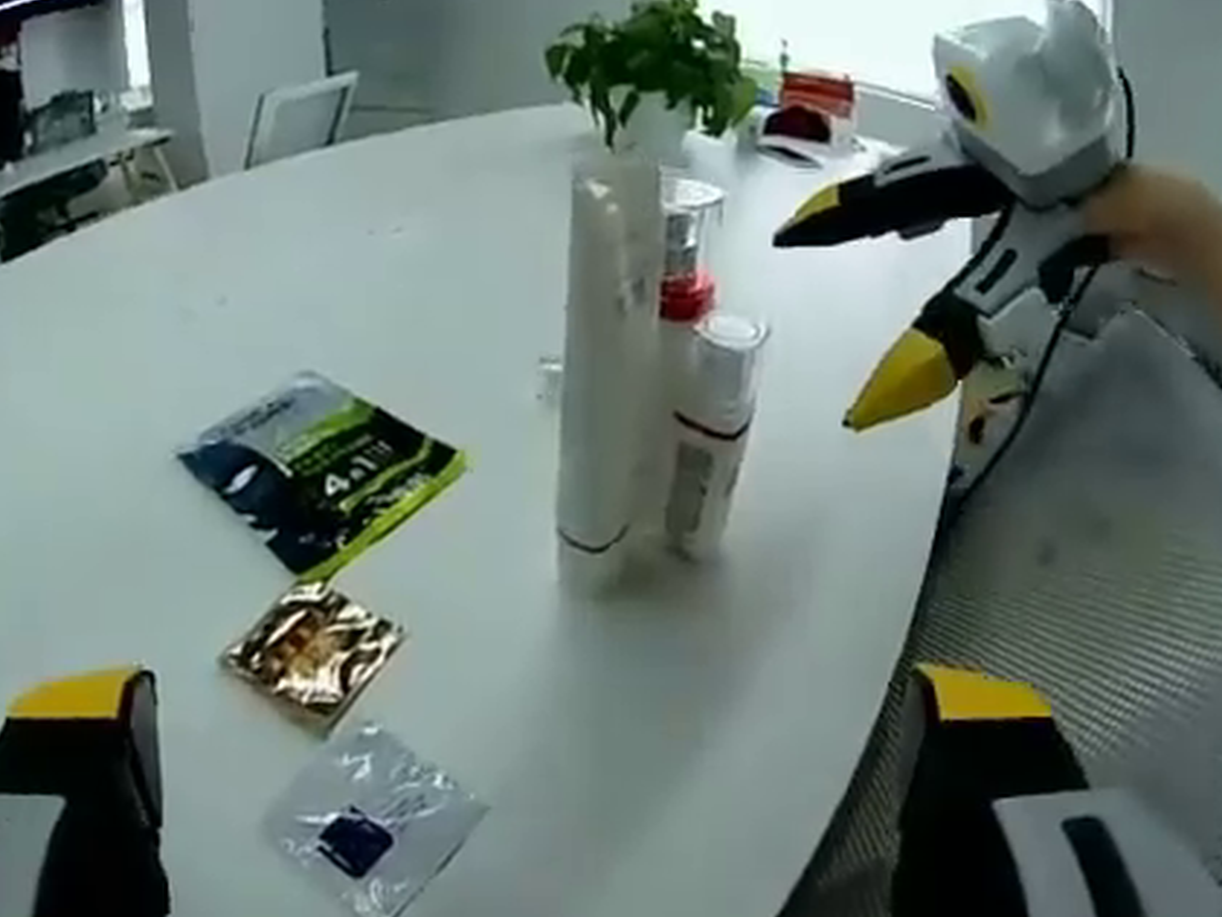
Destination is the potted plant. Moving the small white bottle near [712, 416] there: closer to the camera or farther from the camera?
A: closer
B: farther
B
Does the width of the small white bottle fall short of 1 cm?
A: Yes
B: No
B
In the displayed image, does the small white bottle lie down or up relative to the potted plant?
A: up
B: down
B
